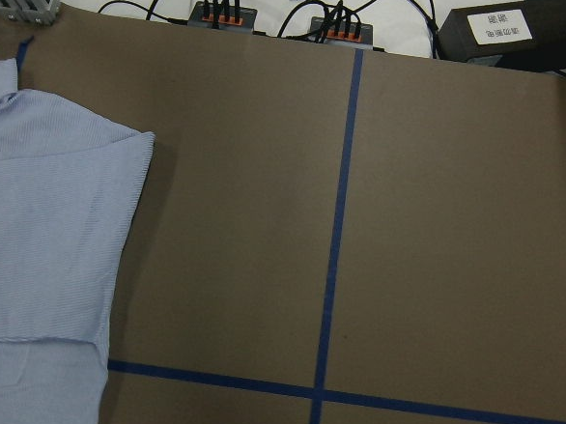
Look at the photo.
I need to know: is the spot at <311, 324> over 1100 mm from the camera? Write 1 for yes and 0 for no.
0

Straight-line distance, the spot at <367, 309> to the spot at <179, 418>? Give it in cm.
Approximately 21.2 cm.

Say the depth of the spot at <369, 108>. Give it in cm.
Roughly 52.7 cm from the viewpoint.

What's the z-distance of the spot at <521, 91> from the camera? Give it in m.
Looks like 0.541 m.

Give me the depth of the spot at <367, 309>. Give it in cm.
The depth is 46.2 cm.

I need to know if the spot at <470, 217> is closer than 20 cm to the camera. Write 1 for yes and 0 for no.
0

